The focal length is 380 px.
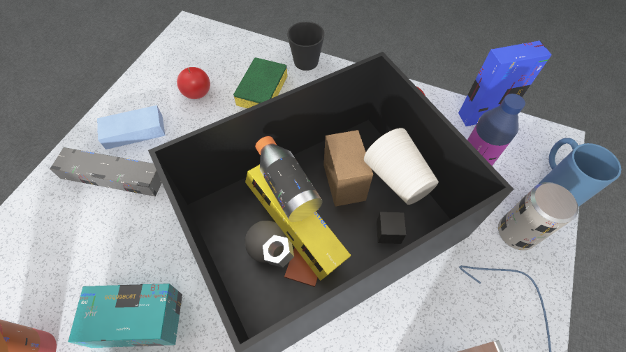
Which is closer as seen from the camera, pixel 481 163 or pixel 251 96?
pixel 481 163

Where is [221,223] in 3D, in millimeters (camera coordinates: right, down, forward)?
(-157, 82, 661)

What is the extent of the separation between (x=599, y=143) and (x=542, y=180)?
1408 millimetres

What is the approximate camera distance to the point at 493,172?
0.521 metres

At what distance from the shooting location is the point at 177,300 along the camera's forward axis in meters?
0.577

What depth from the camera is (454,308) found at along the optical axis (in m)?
0.595

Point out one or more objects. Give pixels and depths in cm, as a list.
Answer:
- cup (401, 165): 54.2 cm
- box (126, 316): 52.4 cm
- cube (390, 228): 61.7 cm

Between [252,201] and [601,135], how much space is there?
1843 millimetres

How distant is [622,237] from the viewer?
5.030 feet

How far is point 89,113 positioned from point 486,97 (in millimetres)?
780

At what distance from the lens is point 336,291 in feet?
1.441

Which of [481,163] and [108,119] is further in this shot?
[108,119]

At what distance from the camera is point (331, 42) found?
210.0cm

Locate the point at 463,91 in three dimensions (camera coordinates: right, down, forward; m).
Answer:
(0.754, -0.425, 1.925)

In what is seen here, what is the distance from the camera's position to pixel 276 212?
0.583 meters

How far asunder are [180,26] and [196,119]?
297 mm

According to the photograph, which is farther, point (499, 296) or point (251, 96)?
point (251, 96)

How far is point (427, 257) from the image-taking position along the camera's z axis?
591 millimetres
